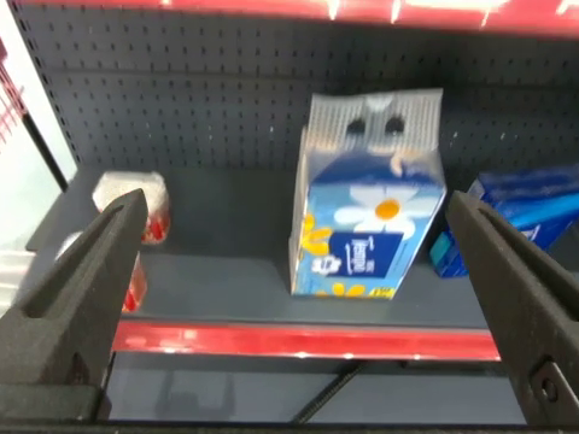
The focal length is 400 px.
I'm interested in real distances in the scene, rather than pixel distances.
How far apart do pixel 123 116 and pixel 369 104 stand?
0.412m

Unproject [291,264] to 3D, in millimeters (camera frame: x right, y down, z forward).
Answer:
(1, 63, 526)

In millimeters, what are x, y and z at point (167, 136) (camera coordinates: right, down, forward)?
(-201, -131, 633)

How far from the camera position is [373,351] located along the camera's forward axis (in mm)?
502

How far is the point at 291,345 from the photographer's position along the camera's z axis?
1.630 ft

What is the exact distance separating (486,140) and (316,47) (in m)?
0.318

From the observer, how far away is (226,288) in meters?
0.514

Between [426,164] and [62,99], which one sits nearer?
[426,164]

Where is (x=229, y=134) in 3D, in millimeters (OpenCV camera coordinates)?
(-97, -133, 631)

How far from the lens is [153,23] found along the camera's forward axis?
50.1cm

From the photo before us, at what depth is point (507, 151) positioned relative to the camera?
664 mm

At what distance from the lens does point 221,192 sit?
62.9 cm

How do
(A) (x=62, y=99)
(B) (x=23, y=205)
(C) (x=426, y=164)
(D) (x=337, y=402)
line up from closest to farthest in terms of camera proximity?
1. (C) (x=426, y=164)
2. (A) (x=62, y=99)
3. (D) (x=337, y=402)
4. (B) (x=23, y=205)

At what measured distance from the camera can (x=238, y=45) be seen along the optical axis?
1.725 feet

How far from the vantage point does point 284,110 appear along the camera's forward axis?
1.971 ft

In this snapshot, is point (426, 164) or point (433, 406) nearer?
point (426, 164)

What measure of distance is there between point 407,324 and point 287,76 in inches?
14.52

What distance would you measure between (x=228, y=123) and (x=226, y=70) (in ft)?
0.288

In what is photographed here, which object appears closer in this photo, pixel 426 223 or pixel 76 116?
pixel 426 223

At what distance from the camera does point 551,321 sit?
0.274 feet

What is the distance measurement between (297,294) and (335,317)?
56 mm

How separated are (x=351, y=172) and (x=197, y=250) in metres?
0.273

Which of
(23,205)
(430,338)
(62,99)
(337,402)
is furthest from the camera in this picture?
(23,205)
